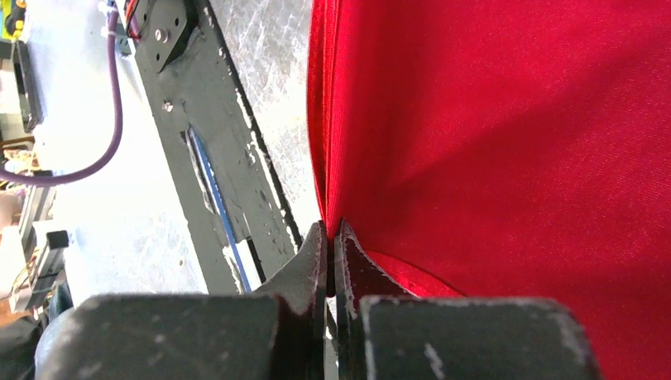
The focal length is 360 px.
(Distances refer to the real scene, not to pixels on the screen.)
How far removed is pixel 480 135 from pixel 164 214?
285 mm

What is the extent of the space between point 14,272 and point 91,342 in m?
0.933

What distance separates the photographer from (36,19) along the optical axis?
1.846 feet

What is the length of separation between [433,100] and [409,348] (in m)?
0.130

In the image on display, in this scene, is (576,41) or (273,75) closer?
(576,41)

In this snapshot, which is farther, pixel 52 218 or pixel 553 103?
pixel 52 218

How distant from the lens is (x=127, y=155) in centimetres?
37.1

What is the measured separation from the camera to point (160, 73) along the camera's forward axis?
0.297 metres

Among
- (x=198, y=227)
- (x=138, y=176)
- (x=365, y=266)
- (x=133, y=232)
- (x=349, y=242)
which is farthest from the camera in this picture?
(x=133, y=232)

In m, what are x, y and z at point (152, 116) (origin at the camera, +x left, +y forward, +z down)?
(0.163, 0.317, -0.066)

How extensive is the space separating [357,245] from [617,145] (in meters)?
0.091

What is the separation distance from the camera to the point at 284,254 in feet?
0.736

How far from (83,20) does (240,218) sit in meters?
0.363

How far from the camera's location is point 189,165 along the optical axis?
0.283 m

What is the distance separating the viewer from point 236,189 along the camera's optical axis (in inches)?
9.85

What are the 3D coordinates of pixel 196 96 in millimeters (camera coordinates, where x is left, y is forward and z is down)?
(105, 269, -70)

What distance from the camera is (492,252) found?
0.147 m

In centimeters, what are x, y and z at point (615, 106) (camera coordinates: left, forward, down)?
(-9.0, 11.4, -2.7)

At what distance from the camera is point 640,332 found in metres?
0.116

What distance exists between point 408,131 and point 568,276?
0.082m

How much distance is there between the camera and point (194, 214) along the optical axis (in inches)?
11.29

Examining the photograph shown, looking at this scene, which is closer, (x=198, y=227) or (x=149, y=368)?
(x=149, y=368)

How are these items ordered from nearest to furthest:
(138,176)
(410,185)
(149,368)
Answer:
(149,368)
(410,185)
(138,176)
